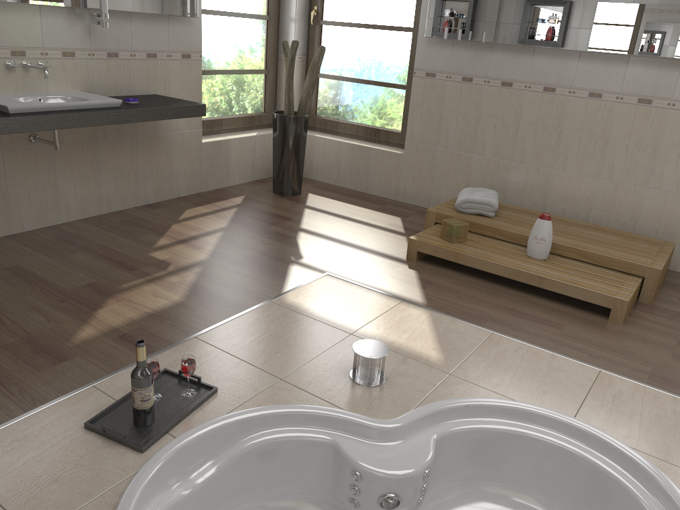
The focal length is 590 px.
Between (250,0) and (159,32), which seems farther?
(250,0)

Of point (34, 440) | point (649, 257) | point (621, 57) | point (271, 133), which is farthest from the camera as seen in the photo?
point (271, 133)

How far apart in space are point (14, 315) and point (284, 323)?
3.95 feet

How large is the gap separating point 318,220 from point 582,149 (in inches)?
74.4

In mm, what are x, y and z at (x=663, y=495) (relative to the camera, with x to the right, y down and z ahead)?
(1047, 776, 1904)

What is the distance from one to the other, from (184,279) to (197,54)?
6.55ft

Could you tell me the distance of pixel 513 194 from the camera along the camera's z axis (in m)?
4.37

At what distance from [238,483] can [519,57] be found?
11.1 feet

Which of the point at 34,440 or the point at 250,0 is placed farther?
the point at 250,0

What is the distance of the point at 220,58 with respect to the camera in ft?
15.6

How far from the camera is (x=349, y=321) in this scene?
284 centimetres

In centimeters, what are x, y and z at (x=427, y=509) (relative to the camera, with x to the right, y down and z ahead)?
(33, 96, 223)

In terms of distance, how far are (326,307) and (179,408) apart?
105cm

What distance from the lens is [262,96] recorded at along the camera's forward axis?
208 inches

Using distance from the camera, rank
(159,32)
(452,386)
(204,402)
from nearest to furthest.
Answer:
(204,402), (452,386), (159,32)

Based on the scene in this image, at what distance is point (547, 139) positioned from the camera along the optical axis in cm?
413

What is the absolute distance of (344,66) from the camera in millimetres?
5142

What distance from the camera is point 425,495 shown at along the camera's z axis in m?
2.24

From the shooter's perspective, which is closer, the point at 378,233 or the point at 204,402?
the point at 204,402

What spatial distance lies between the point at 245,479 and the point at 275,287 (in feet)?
3.97

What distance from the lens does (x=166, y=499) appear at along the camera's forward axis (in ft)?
6.00

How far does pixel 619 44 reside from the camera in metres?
3.66

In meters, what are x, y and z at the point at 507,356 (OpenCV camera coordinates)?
(0.75, 0.46, 2.65)
